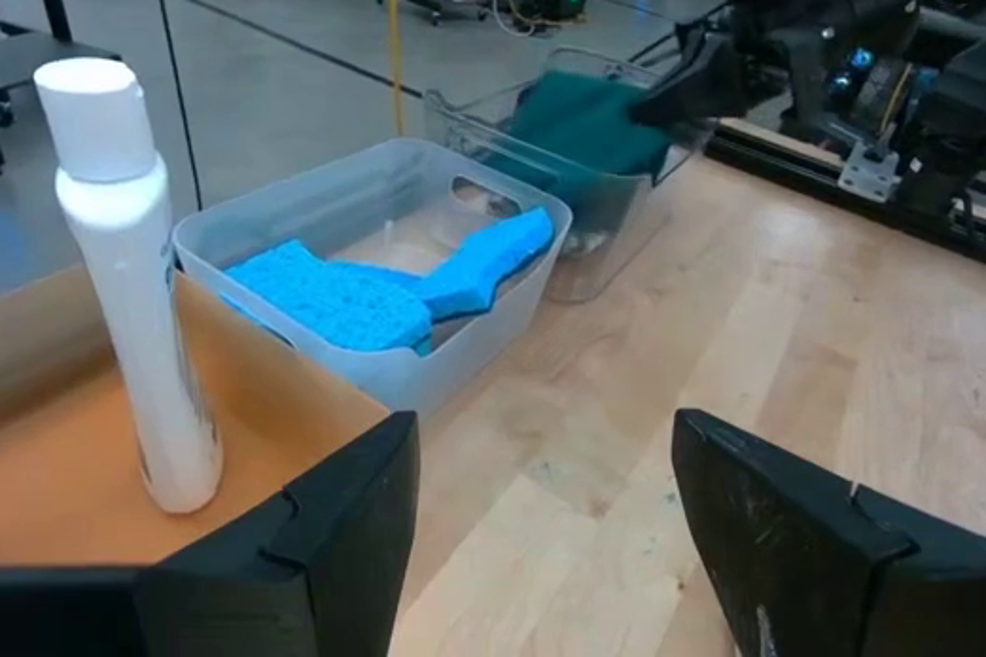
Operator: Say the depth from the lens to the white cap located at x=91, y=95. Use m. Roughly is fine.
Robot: 0.17
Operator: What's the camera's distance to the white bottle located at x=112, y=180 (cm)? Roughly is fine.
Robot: 18
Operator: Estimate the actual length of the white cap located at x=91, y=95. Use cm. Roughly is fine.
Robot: 4
